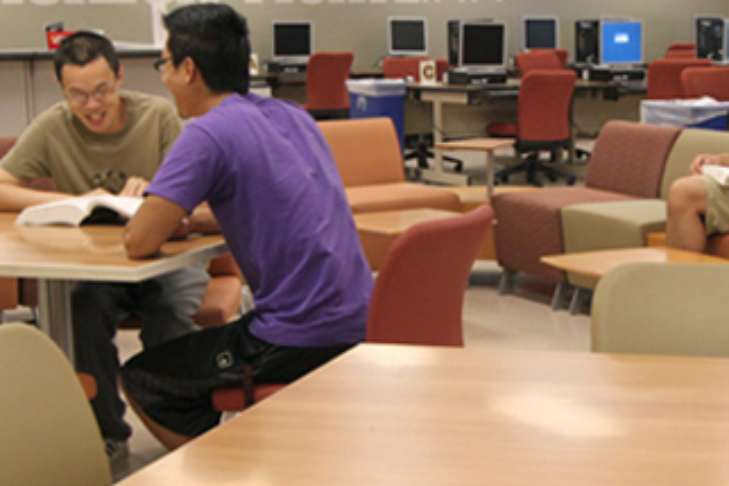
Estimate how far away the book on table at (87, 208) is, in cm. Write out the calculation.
Edges: (20, 212), (138, 208)
True size: about 30.5 cm
Apparent size = sqrt((138 - 20)^2 + (212 - 208)^2) = 118 px
Focal length: about 1350 px
Distance from the camera = focal length * true size / apparent size = 1350 * 30.5 / 118 = 348.9 cm
